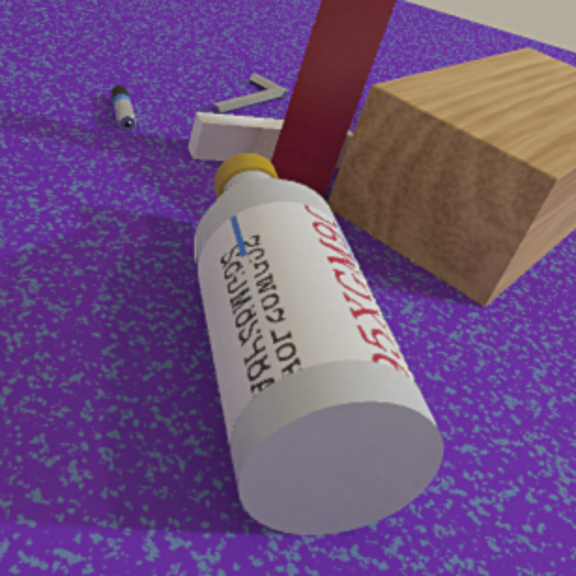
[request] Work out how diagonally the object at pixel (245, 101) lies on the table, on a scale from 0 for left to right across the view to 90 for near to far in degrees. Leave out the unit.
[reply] 54
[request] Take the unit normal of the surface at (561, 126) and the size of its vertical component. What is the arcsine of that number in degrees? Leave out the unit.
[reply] 90
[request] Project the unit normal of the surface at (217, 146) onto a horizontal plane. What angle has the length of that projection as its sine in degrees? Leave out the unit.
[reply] 90
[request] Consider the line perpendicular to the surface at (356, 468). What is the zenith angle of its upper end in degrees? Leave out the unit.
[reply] 90
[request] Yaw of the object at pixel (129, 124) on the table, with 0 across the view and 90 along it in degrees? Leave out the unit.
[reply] 72
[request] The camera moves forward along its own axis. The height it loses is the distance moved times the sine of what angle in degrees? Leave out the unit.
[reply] 35
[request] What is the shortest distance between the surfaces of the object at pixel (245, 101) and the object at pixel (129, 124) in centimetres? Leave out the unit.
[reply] 5.6
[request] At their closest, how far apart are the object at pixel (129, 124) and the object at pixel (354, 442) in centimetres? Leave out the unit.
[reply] 10.1
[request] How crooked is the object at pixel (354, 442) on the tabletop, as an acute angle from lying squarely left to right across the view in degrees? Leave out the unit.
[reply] 77
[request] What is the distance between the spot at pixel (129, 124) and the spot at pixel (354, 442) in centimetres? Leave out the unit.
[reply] 26.4
